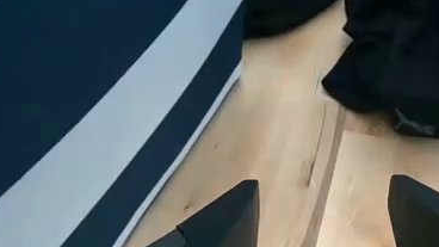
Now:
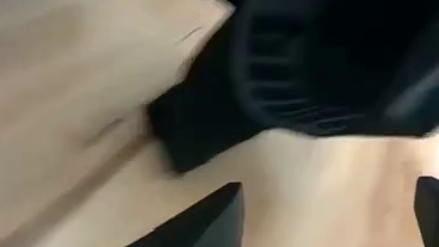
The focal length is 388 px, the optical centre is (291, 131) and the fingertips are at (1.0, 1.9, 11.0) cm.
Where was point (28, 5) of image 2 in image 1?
[236, 119]
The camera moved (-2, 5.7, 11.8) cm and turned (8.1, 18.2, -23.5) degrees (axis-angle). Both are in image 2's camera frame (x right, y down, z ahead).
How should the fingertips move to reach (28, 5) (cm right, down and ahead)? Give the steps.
Match in image 1: (236, 119)
Lens distortion: small
Without the rotation = (236, 119) rotated by (-8.1, -18.2, 23.5) degrees = (102, 124)
Parallax in y = 124 - 5 = 119 px
Pixels from centre = 124 - 131 = -7 px
Depth = (focal length · move down - pixels from centre · move ahead) / parallax = (388 · 5.7 - (-7) · 11.8) / 119 = (2211.6 - (-82.6)) / 119 = 2294.2 / 119 = 19.3 cm
Right of the camera ≈ -13.3 cm
Down from the camera ≈ -6.3 cm
Offset = (right, down, depth) - fingertips = (-13.3, -6.3, 19.3) - (1.0, 1.9, 11.0) = (-14.3, -8.2, 8.3) cm
Between the fingers? no
